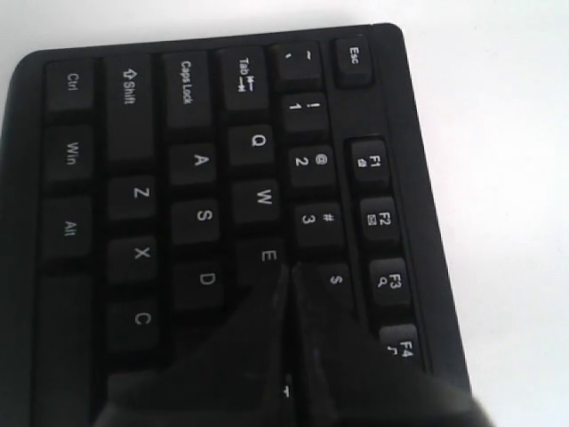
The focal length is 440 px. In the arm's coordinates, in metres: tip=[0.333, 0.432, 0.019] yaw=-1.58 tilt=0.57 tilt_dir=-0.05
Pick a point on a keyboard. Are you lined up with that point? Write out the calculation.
Keyboard: at (200, 159)
Going straight down, the gripper lands at: (287, 317)
Offset right in the picture ≈ -0.028 m
Offset up in the picture ≈ 0.048 m
Picture right, in the arm's axes = (cos(yaw), sin(yaw)) = (cos(-1.58), sin(-1.58)) = (-0.009, -1.000)
Picture up, in the arm's axes = (-sin(yaw), cos(yaw)) = (1.000, -0.009)
Move = offset right * picture right + offset up * picture up = -0.028 * (-0.009, -1.000) + 0.048 * (1.000, -0.009) = (0.048, 0.028) m
Goal = tip + move = (0.333, 0.432) + (0.048, 0.028) = (0.381, 0.460) m
Length of the move = sqrt(0.048^2 + 0.028^2) = 0.056 m
Lined up (within 0.02 m)? 0.056 >= 0.02, so no
